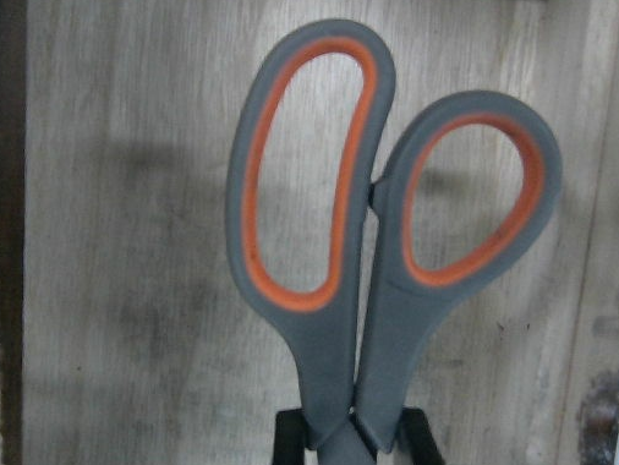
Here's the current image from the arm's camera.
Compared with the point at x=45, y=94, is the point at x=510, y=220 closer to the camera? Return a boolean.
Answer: true
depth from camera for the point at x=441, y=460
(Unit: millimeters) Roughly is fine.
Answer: 127
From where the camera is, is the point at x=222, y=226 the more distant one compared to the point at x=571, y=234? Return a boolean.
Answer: true
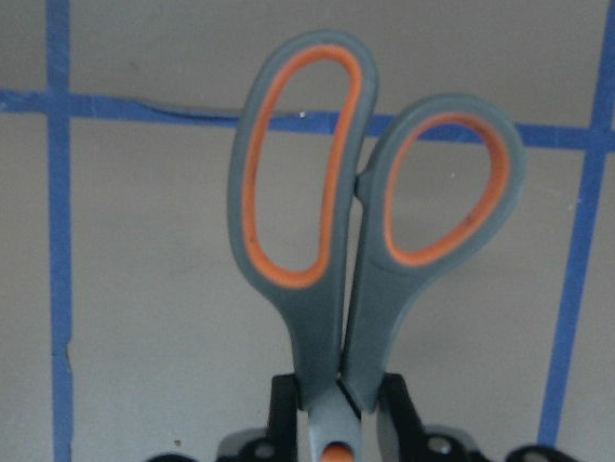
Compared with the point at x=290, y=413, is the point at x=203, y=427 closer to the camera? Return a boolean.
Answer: false
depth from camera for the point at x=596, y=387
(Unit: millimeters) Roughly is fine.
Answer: 247
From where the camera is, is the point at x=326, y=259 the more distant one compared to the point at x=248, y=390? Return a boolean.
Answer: false
